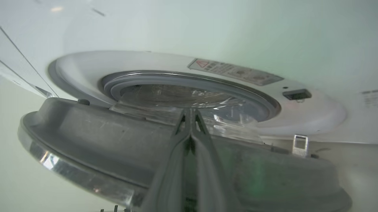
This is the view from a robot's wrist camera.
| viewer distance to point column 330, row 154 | 45.2 cm |
